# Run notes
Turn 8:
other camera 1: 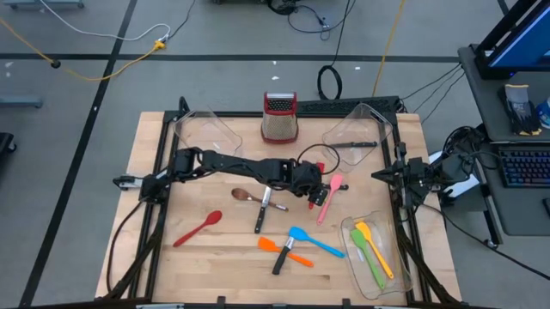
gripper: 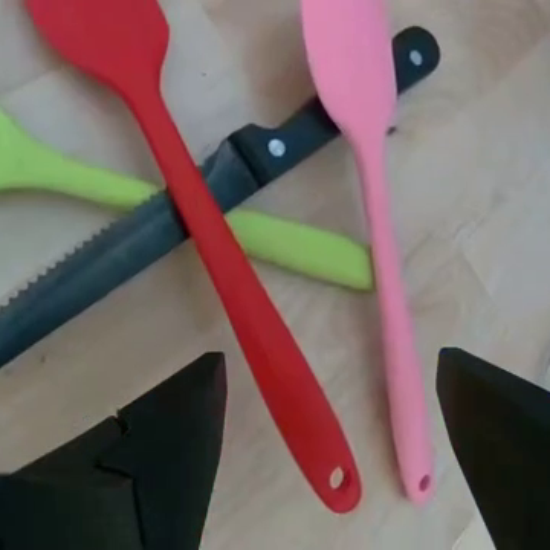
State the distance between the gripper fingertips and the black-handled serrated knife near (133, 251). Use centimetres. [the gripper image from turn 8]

It's 6.9 centimetres.

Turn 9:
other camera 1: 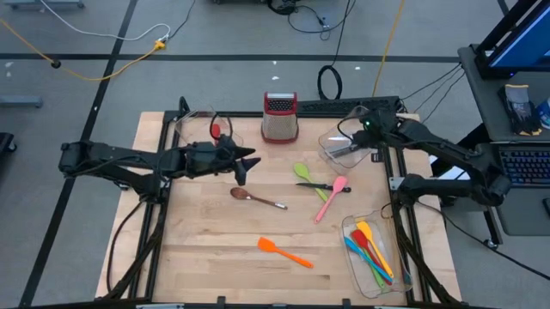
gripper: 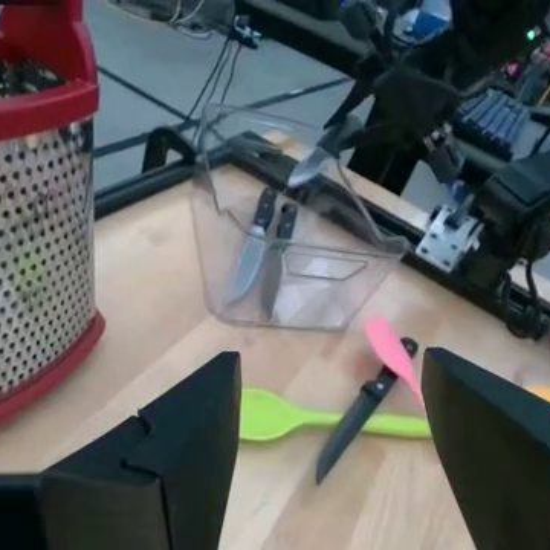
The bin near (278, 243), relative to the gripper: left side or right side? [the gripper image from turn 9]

It's left for the bin near (278, 243).

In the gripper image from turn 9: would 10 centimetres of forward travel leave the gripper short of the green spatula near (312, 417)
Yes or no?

yes

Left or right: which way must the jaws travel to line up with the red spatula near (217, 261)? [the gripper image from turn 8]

Should be left.

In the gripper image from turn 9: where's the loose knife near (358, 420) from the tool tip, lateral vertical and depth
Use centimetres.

The fingertips need to go 4.8 centimetres to the right, 17.8 centimetres down and 22.6 centimetres forward.

